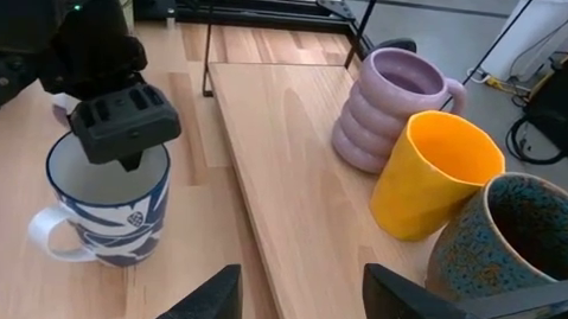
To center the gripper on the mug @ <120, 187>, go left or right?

Left!

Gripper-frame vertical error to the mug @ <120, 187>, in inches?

It's 1.4in down in the gripper's frame.

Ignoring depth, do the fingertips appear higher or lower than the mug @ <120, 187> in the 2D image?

The fingertips are lower in the 2D image.

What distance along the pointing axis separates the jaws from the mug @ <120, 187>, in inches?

Roughly 7.9in ahead of the tips.

